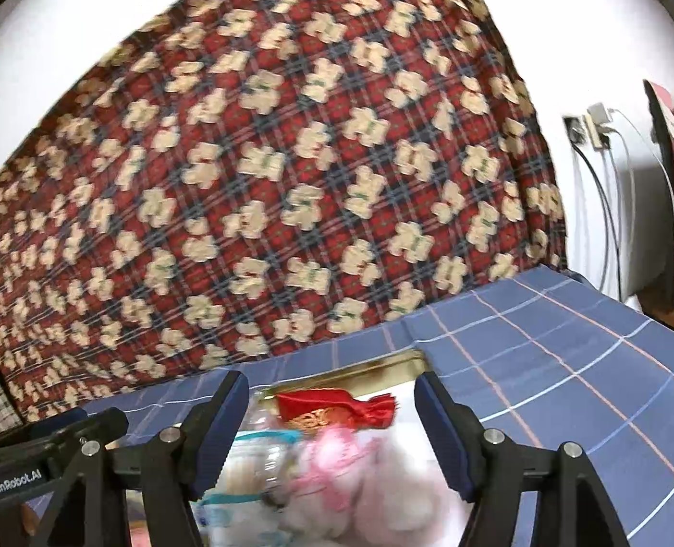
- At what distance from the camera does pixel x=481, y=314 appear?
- 42.6cm
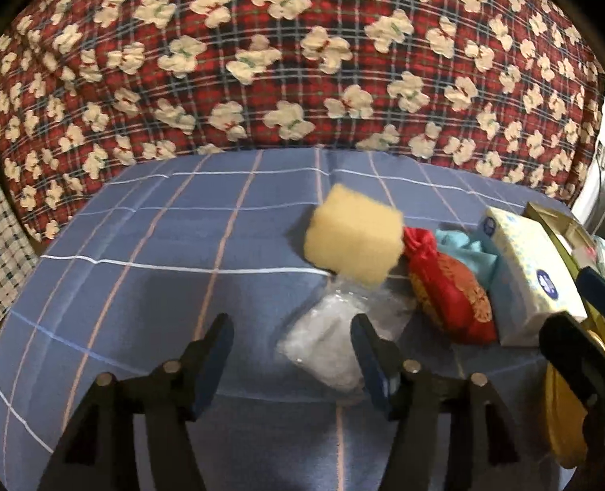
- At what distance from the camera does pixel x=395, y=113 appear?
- 33.5cm
